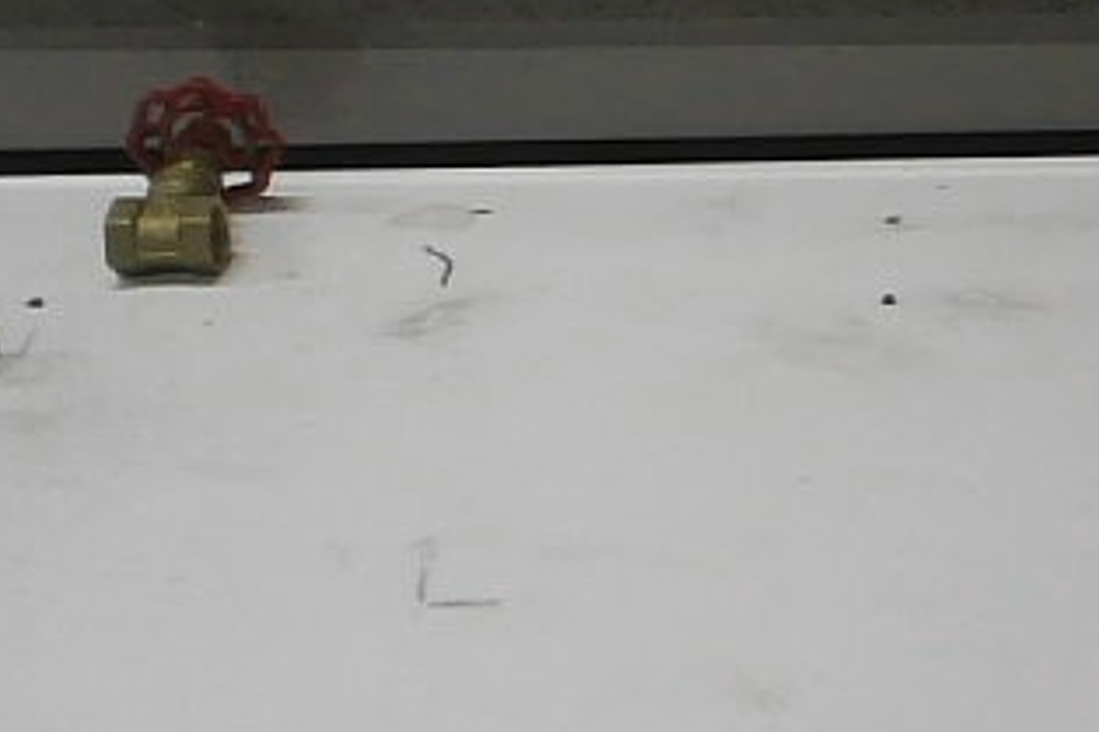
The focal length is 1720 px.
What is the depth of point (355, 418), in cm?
48.4
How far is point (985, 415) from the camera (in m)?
0.483
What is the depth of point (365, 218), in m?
0.618
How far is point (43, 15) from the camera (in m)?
0.630
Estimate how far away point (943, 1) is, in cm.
62.8
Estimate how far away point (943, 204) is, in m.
0.626
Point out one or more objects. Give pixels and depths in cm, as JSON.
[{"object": "brass valve red handwheel", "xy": [208, 145], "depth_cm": 60.0}]
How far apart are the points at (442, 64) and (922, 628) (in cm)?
34.5
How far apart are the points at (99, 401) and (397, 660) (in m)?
0.170
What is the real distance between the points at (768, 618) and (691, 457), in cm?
7.7
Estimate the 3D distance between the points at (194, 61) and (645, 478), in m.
0.301
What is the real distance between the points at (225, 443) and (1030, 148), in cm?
32.8
